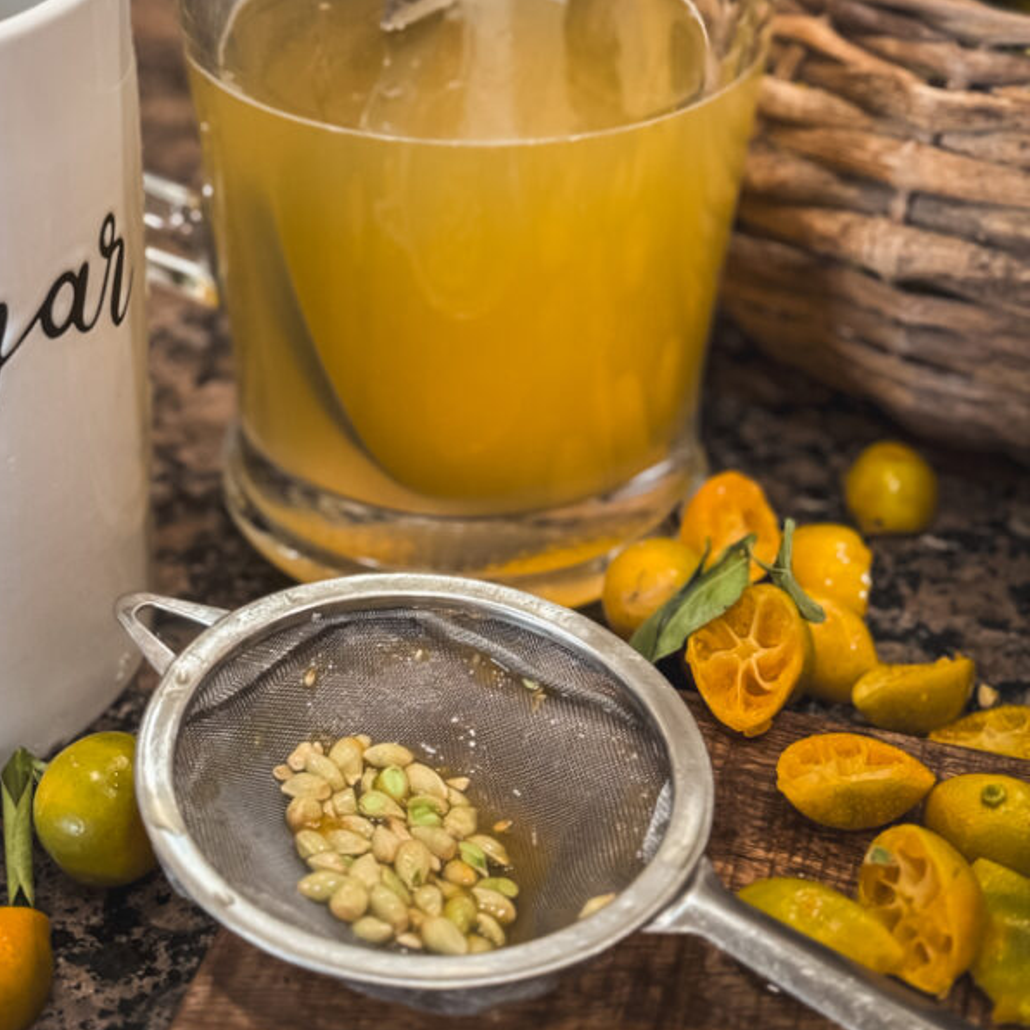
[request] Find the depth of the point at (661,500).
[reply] Roughly 646 millimetres
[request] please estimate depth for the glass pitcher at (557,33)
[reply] Roughly 596 millimetres
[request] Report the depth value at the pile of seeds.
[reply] Roughly 516 millimetres
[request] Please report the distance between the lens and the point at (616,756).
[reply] Roughly 529 millimetres
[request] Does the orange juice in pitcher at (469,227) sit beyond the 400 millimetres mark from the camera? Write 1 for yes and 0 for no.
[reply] 1
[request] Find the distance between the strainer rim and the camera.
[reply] Roughly 479 millimetres
